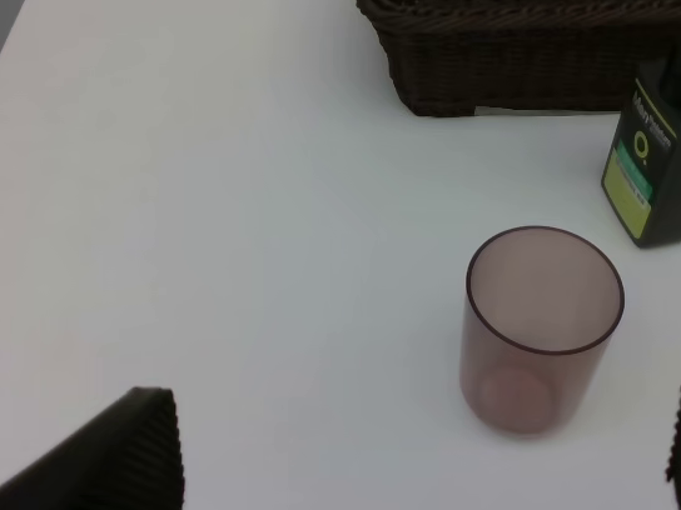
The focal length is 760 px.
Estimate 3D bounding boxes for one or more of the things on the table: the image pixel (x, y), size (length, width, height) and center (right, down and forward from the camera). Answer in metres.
translucent pink cup: [543, 305]; [0.068, 0.066, 0.090]; [0.091, 0.042, 0.360] m

